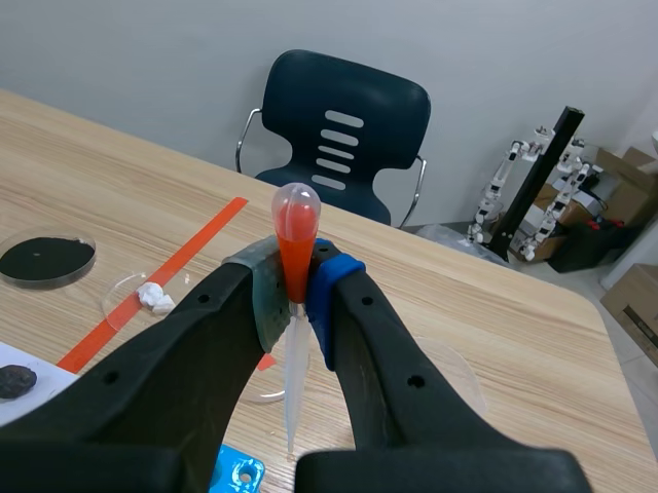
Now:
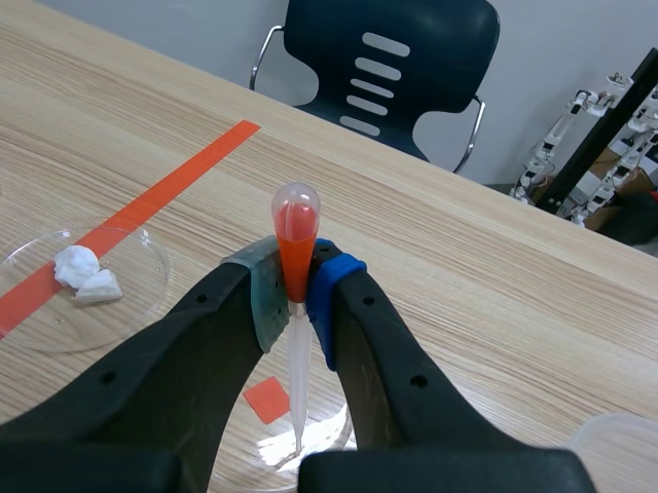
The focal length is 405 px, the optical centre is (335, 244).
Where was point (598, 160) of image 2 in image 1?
[541, 197]
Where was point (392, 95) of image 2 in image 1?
[352, 157]
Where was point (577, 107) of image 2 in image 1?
[513, 155]
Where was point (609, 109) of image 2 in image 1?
[539, 155]
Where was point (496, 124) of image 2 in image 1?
[448, 172]
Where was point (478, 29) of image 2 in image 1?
[414, 103]
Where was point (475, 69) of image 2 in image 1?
[415, 136]
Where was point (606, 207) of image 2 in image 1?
[551, 237]
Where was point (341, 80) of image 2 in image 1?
[311, 147]
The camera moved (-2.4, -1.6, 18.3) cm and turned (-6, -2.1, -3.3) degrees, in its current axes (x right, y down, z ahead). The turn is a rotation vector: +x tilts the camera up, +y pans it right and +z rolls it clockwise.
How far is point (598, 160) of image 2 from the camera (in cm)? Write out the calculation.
Same point in image 1: (541, 197)
Lens distortion: small
With the camera's turn undone = (541, 197) rotated by (6, 2.1, 3.3) degrees = (567, 165)
Parallax in x = 567 − 598 = -31 px
Pixels from centre = 567 − 335 = 232 px
Depth = (focal length × move right − pixels from centre × move ahead) ÷ parallax = (405 × (-2.4) − 232 × 18.3) ÷ (-31) = (-972 − 4245.6) ÷ (-31) = -5217.6 ÷ (-31) = 168.3 cm
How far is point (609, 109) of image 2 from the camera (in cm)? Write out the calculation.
Same point in image 1: (539, 155)
Lens distortion: small
With the camera's turn undone = (539, 155) rotated by (6, 2.1, 3.3) degrees = (570, 120)
Parallax in x = 570 − 609 = -39 px
Pixels from centre = 570 − 335 = 235 px
Depth = (focal length × move right − pixels from centre × move ahead) ÷ parallax = (405 × (-2.4) − 235 × 18.3) ÷ (-39) = (-972 − 4300.5) ÷ (-39) = -5272.5 ÷ (-39) = 135.2 cm
